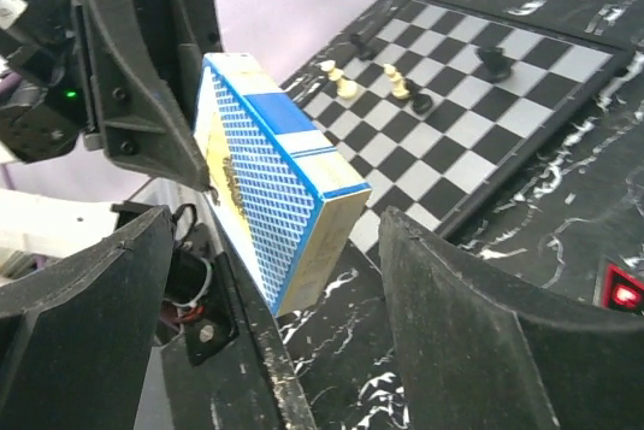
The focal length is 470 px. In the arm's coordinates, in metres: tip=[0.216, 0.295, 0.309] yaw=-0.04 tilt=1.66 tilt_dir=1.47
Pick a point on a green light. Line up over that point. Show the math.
Green light: at (71, 95)
Going straight down, the gripper lands at: (300, 241)
Gap right in the image ≈ -0.175 m
Gap up in the image ≈ 0.184 m
Image right, in the arm's axes = (cos(yaw), sin(yaw)) = (cos(-0.04), sin(-0.04)) = (0.999, -0.040)
Image up, in the arm's axes = (-sin(yaw), cos(yaw)) = (0.040, 0.999)
Move = gap right * image right + gap up * image up = -0.175 * (0.999, -0.040) + 0.184 * (0.040, 0.999) = (-0.167, 0.191) m
New position = tip + move = (0.216, 0.295) + (-0.167, 0.191) = (0.049, 0.486) m
Distance to move = sqrt((-0.167)^2 + 0.191^2) = 0.254 m
Lined up already (within 0.02 m)? 0.254 >= 0.02, so no
